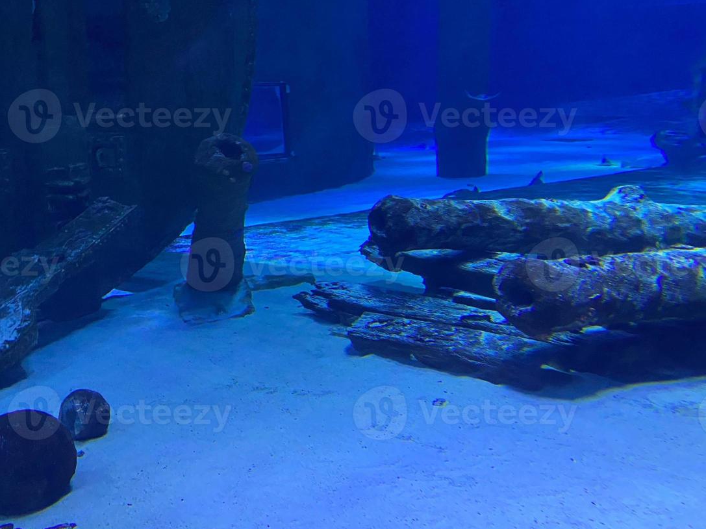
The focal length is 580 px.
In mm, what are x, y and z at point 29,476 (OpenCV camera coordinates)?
(-1625, 1066, 2929)

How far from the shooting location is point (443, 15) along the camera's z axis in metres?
17.1

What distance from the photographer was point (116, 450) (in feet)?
11.8

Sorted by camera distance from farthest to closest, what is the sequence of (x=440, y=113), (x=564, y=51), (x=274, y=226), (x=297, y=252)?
(x=564, y=51) → (x=440, y=113) → (x=274, y=226) → (x=297, y=252)

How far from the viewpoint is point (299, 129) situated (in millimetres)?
16580

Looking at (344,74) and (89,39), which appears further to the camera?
(344,74)

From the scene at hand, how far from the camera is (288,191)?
16.3 metres

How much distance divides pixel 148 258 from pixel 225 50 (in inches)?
98.1

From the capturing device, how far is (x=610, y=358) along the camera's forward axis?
4030 mm

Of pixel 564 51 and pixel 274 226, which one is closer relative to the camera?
pixel 274 226

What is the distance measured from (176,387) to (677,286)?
3685 mm

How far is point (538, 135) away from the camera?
101ft

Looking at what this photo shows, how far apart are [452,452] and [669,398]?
1.55m

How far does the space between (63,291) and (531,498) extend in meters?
5.01

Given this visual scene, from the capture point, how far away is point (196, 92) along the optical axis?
21.5 feet

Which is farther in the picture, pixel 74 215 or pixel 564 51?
pixel 564 51

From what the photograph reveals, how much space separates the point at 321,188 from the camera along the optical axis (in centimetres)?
1713

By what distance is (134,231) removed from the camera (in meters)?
6.33

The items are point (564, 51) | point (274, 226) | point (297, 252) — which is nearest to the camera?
point (297, 252)

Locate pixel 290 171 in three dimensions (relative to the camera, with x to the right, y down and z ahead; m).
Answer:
(-1.73, -2.59, 16.34)

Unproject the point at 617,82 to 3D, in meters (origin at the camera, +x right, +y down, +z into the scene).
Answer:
(14.69, -10.13, 32.07)

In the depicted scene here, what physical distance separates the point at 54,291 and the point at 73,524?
2.64 meters

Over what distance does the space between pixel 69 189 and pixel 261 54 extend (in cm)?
1141
